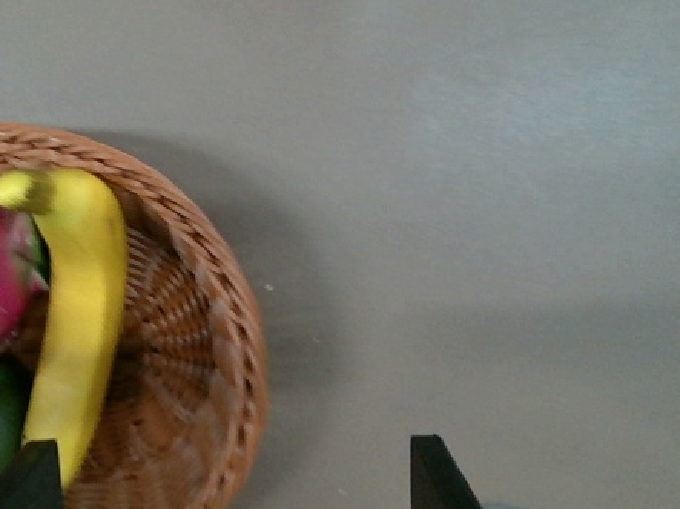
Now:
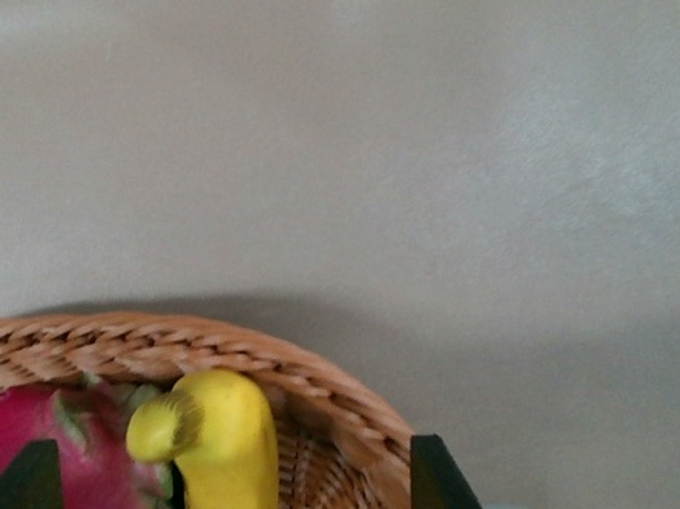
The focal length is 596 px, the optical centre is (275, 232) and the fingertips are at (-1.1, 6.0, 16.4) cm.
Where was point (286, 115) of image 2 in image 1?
out of view
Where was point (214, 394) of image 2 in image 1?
[66, 178]
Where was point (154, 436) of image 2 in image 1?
[11, 189]
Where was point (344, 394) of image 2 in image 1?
[169, 198]
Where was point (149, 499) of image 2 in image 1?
[22, 260]
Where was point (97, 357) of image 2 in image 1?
out of view
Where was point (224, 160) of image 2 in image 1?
[119, 21]
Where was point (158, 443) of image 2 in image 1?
[14, 195]
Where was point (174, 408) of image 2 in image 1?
[29, 175]
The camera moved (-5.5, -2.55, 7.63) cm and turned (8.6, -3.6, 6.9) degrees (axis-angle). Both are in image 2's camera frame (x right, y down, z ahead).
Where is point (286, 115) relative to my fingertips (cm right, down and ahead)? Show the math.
Match in image 1: out of view, so can't triangulate
Depth ≈ 28.2 cm
Right of the camera = (x - centre x) × depth / focal length = (286 - 275) × 28.2 / 596 = 0.5 cm
Down from the camera = (y - centre y) × depth / focal length = (115 - 232) × 28.2 / 596 = -5.5 cm
From the fingertips = (right, down, depth) - fingertips = (0.5, -5.5, 28.2) - (-1.1, 6.0, 16.4) = (1.6, -11.5, 11.8) cm
If I closed now, would that point be between the fingertips? no
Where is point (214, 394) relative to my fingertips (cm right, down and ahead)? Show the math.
Match in image 1: (66, 178)
Lens distortion: small
With the camera's turn undone = (66, 178) rotated by (-8.6, 3.6, -6.9) degrees = (108, 290)
Parallax in x = 108 - 214 = -106 px
Pixels from centre = 108 - 275 = -167 px
Depth = (focal length × move right - pixels from centre × move ahead) / parallax = (596 × (-5.5) - (-167) × 7.63) / (-106) = (-3278 - (-1274.21)) / (-106) = -2003.79 / (-106) = 18.9 cm
Right of the camera = (x - centre x) × depth / focal length = (214 - 275) × 18.9 / 596 = -1.9 cm
Down from the camera = (y - centre y) × depth / focal length = (394 - 232) × 18.9 / 596 = 5.1 cm
From the fingertips = (right, down, depth) - fingertips = (-1.9, 5.1, 18.9) - (-1.1, 6.0, 16.4) = (-0.8, -0.9, 2.5) cm
If I closed now, would that point be between the fingertips? no
